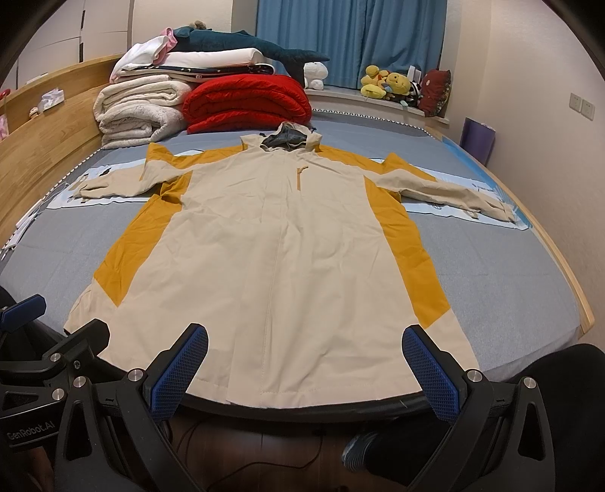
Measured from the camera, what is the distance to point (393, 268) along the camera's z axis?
365 mm

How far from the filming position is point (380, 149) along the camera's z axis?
832mm

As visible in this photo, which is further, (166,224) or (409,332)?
(166,224)

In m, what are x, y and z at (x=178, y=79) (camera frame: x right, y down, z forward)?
(-0.589, -0.834, 0.750)

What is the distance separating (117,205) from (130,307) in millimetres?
386

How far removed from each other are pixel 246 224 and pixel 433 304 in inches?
13.51

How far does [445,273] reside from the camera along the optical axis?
1.239ft

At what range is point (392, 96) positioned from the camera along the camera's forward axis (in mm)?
1237

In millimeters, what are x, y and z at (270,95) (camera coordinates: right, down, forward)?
(-133, -647, 782)

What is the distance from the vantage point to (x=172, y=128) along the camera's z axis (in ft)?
2.755

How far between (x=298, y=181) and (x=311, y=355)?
429 mm

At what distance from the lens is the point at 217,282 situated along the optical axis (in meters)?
0.318

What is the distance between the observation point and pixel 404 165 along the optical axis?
0.624 meters

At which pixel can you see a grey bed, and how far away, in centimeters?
[492, 257], 41.9 centimeters

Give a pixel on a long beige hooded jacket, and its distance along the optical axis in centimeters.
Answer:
(280, 242), 38.1 centimeters

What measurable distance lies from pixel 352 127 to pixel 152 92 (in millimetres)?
1027

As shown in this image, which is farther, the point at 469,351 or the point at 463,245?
the point at 463,245

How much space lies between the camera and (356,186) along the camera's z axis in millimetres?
563

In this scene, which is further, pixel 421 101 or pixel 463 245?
pixel 421 101
